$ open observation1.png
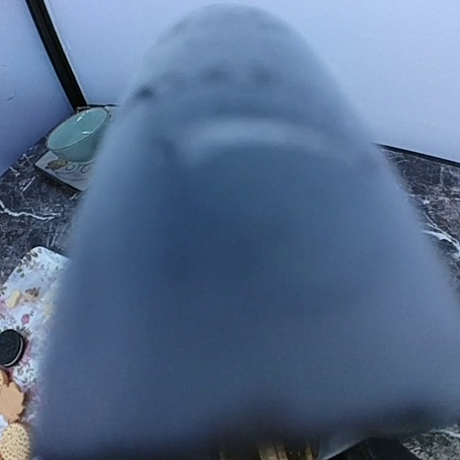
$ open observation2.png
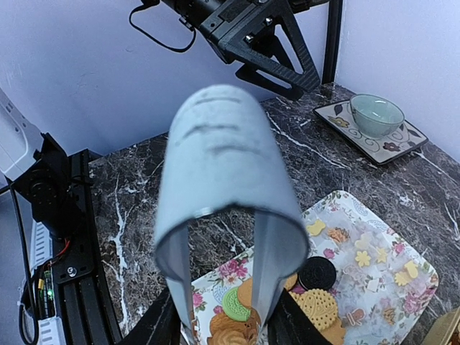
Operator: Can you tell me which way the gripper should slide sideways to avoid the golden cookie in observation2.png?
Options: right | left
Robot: left
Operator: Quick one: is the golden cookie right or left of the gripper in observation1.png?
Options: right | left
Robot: left
